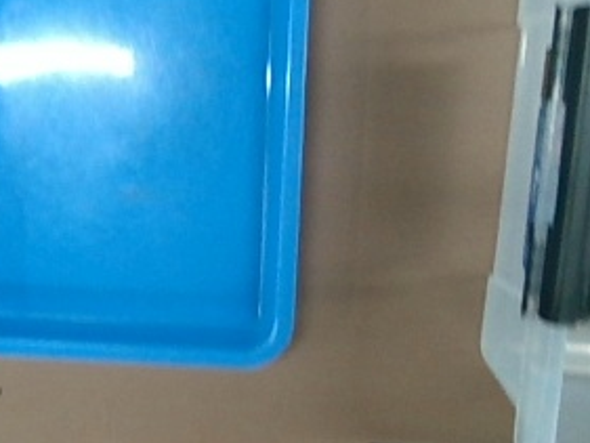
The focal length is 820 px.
**Check: point (483, 179) nearer than 35 centimeters to camera?**
no

**How much distance separates the camera from point (301, 179)? (in centimetres) Tell me briefly.**
Estimated at 61.4 centimeters.

**What's the range from the camera to point (124, 74)? (in centimetres) Tell me briefly.**
It's about 61.0 centimeters away.

**Where along the depth axis is point (330, 192), counting from the camera? (in centimetres) Tell me briefly.**
Estimated at 63.8 centimeters.

